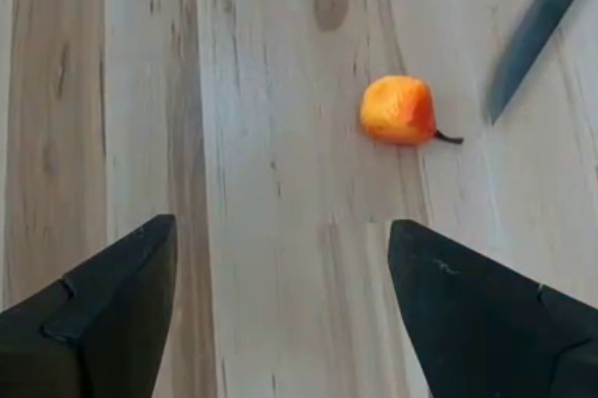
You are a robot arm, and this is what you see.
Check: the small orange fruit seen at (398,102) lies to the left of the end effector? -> no
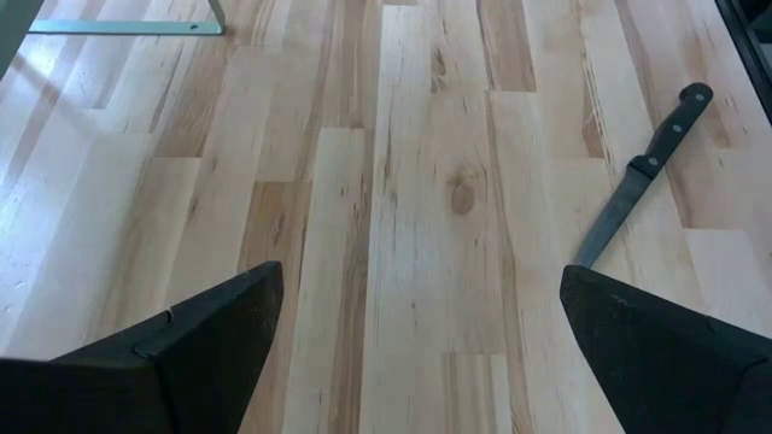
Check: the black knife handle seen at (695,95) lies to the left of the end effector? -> no
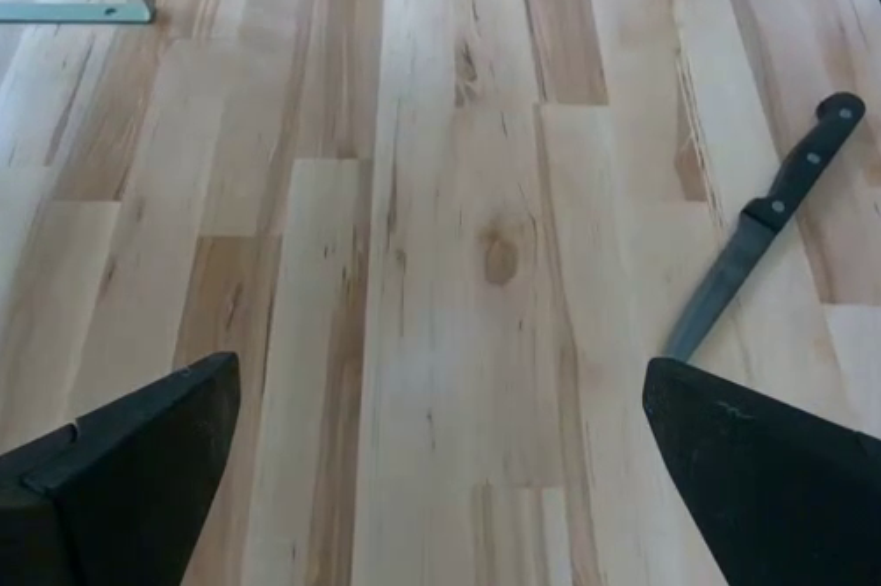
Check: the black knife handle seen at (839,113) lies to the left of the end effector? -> no
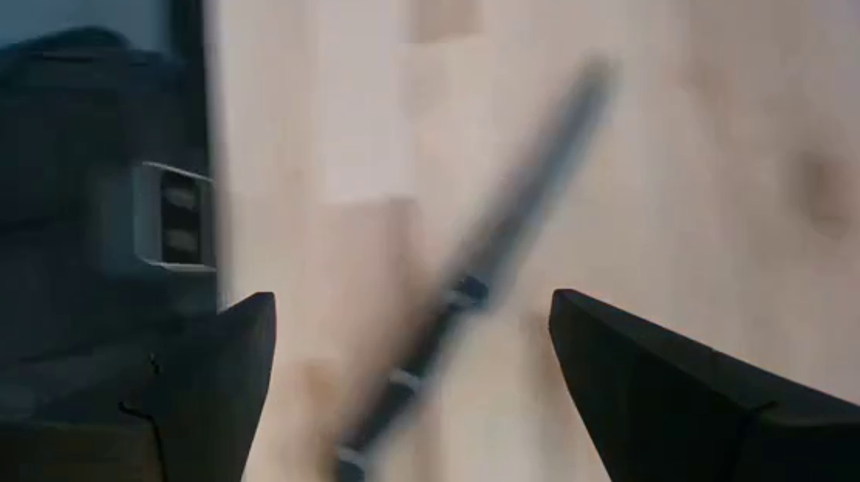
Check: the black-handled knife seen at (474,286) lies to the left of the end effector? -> no
